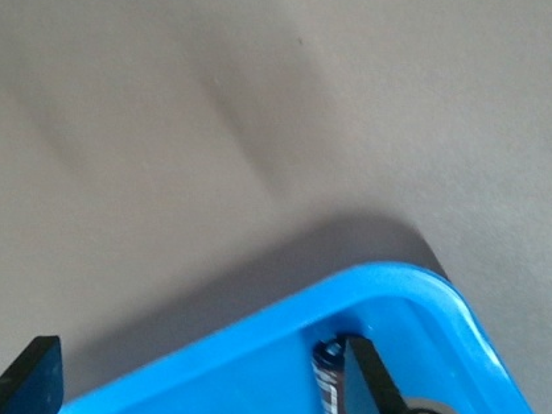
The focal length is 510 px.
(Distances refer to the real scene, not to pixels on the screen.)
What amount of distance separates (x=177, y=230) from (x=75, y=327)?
0.278 feet

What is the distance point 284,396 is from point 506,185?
14.9cm

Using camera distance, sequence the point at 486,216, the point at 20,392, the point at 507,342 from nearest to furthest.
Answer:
1. the point at 20,392
2. the point at 486,216
3. the point at 507,342

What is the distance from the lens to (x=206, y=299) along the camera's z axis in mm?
258

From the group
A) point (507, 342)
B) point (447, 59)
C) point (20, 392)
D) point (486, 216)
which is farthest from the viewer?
point (507, 342)

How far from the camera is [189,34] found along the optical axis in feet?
0.69

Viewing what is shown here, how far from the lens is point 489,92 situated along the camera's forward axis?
0.21 metres

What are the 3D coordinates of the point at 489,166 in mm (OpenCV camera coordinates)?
(89, -17, 222)

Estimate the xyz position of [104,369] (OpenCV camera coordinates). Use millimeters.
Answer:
(-94, 89, 279)

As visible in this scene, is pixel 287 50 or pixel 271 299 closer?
pixel 287 50

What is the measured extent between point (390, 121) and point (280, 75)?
0.05 m

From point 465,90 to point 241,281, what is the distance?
0.13 meters

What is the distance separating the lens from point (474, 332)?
0.704ft

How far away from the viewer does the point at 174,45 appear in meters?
0.21

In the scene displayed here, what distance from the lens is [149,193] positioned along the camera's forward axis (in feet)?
0.79

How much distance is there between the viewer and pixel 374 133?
0.725 feet

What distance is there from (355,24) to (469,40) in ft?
0.15

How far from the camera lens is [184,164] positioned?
9.17 inches

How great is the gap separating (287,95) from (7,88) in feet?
0.43

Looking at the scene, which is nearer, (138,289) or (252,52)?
(252,52)

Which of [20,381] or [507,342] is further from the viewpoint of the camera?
[507,342]

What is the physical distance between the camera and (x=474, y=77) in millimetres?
209

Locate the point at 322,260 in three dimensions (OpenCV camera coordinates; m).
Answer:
(0.021, 0.025, 0.244)
